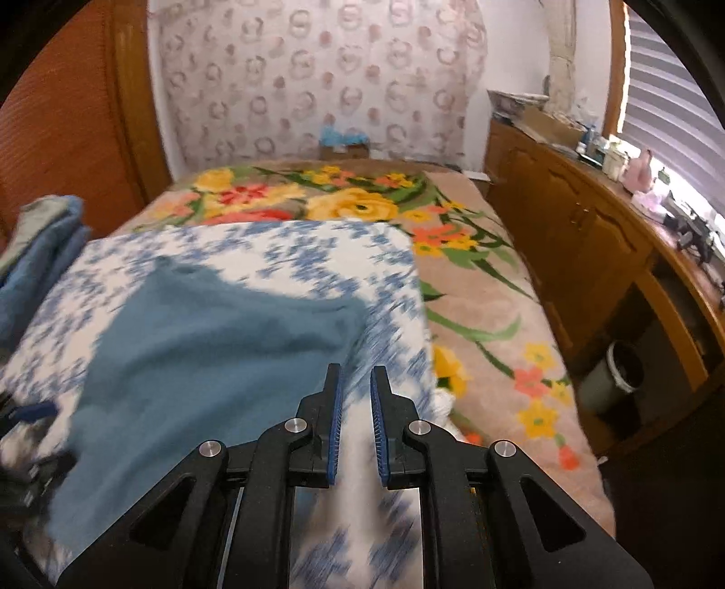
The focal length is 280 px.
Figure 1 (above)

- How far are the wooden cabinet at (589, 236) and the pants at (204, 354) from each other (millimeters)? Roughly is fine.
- 1230 mm.
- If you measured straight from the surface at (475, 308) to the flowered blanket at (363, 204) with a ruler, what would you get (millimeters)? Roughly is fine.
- 556 mm.
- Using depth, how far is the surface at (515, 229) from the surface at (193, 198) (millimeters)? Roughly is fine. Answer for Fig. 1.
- 1702 mm.
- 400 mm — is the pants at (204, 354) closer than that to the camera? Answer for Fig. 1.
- Yes.
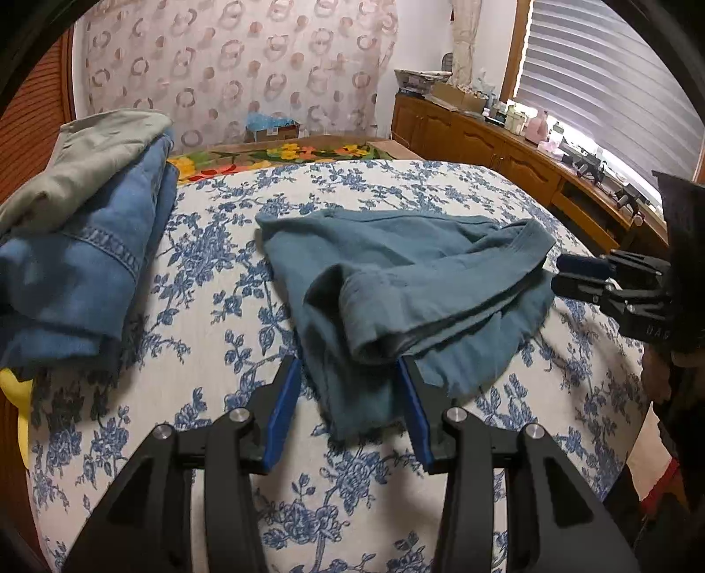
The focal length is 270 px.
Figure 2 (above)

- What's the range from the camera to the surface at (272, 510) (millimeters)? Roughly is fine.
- 94 mm.
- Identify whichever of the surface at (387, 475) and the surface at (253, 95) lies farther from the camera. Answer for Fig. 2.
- The surface at (253, 95).
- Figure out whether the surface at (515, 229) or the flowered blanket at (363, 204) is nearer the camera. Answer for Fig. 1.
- The flowered blanket at (363, 204).
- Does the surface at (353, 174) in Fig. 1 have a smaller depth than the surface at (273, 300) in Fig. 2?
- No.
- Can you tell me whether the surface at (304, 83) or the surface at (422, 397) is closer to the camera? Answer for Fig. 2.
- The surface at (422, 397).
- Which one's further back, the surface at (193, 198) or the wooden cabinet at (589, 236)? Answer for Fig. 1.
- The surface at (193, 198).
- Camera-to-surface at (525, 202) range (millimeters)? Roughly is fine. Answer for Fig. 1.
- 1270 mm.
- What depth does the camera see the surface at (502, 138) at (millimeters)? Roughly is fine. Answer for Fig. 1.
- 1420 mm.
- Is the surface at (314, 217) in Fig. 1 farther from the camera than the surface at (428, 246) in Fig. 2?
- Yes.
